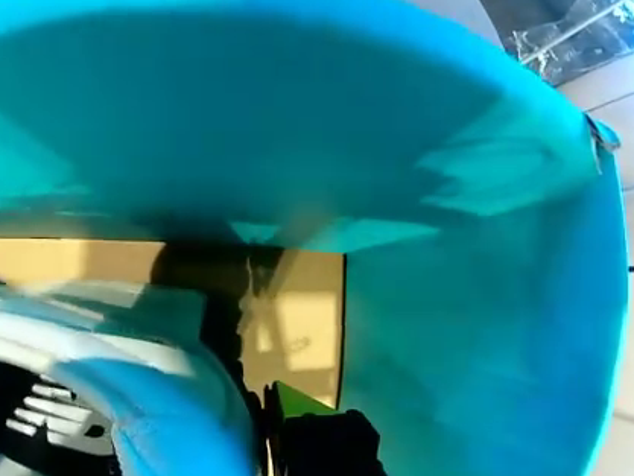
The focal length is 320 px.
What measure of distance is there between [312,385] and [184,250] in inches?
3.73

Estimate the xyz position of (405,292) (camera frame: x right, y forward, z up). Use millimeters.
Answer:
(34, 117, -20)

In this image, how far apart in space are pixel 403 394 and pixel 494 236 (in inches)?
2.66

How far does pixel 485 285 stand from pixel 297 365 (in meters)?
0.106

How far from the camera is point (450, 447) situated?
0.257ft

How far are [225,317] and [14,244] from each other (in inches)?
4.78

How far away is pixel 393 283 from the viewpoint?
0.411 ft

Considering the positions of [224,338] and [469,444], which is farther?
[224,338]

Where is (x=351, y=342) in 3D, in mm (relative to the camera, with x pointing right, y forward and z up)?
(19, 155, -52)

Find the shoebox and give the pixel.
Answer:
[221,101]

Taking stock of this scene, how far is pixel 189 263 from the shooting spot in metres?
0.142

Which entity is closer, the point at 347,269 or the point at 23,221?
the point at 23,221

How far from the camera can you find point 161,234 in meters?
0.125

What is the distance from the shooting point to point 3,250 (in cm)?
10.7

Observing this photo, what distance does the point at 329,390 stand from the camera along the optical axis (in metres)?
0.157

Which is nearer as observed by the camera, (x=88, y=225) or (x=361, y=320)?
(x=88, y=225)

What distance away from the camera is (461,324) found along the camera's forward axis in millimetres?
86

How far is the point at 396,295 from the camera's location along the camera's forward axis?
0.402ft
